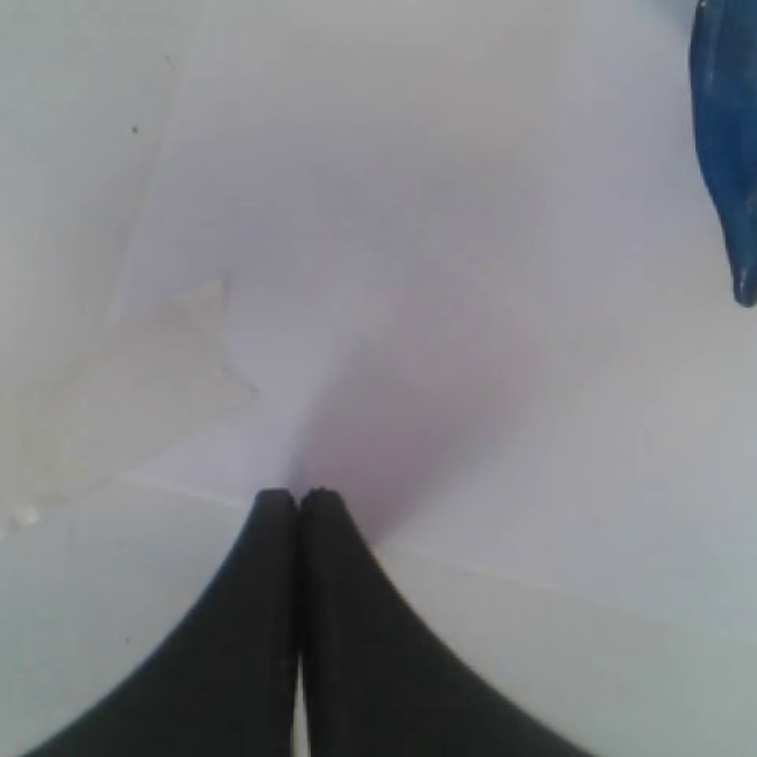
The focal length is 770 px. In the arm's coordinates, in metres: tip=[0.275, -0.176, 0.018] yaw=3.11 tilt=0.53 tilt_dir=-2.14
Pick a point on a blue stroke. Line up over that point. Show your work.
Blue stroke: pixel (732, 142)
Spot straight below the gripper: (296, 548)
Error right in the image ~ 0.090 m
Error up in the image ~ 0.075 m
Image right, in the arm's axes = (cos(yaw), sin(yaw)) = (cos(3.11), sin(3.11)) = (-1.000, 0.032)
Image up, in the arm's axes = (-sin(yaw), cos(yaw)) = (-0.032, -1.000)
Move = error right * image right + error up * image up = 0.090 * (-1.000, 0.032) + 0.075 * (-0.032, -1.000) = (-0.092, -0.072) m
New position = tip + move = (0.275, -0.176) + (-0.092, -0.072) = (0.183, -0.248) m
Length of the move = sqrt((-0.092)**2 + (-0.072)**2) = 0.117 m
Lined up before the move (within 0.02 m)? 0.117 >= 0.02, so no
